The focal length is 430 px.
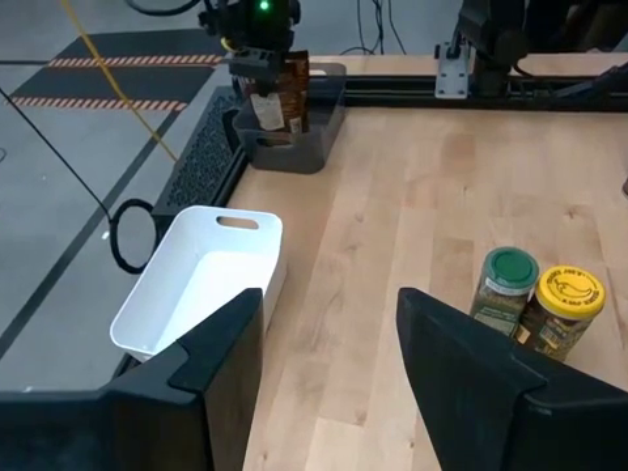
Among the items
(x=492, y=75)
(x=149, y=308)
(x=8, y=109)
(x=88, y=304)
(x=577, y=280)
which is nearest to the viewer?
(x=577, y=280)

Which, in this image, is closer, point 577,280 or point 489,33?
point 577,280

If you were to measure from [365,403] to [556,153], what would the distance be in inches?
18.04

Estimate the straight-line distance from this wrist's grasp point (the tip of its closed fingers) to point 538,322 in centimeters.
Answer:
34.6

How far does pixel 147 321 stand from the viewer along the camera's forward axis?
0.468 meters

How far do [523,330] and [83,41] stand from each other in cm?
405.7

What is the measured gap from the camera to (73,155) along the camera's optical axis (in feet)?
7.542

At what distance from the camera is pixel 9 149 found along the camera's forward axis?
2.427 m

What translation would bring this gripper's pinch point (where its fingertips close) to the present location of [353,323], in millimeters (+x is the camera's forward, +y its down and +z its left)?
(372, 79, -40)

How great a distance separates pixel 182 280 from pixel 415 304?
476 millimetres

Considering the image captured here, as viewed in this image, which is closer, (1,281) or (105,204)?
(1,281)

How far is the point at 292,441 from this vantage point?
40.6 cm

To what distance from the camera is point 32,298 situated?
1642mm

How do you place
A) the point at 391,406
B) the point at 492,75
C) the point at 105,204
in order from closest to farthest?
the point at 391,406 < the point at 492,75 < the point at 105,204

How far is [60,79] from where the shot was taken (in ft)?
9.796

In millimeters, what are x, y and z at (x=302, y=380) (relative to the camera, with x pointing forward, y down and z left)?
(444, 152, 12)

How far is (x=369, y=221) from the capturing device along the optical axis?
1.904ft

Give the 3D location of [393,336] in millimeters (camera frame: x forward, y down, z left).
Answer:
(467, 111, -85)

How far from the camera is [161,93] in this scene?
2.607m

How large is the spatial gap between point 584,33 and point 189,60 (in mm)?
2459

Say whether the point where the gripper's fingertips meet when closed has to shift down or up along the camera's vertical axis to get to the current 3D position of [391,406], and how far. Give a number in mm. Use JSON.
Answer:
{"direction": "down", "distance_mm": 147}

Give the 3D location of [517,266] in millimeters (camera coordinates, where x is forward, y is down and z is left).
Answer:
(382, 27, -178)

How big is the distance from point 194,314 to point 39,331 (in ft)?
4.544

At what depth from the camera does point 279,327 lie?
48.9 centimetres

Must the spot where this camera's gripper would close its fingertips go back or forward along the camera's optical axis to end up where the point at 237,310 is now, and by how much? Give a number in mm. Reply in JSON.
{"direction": "back", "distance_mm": 20}

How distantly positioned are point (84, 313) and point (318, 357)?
4.663 ft

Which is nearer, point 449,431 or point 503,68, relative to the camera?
point 449,431
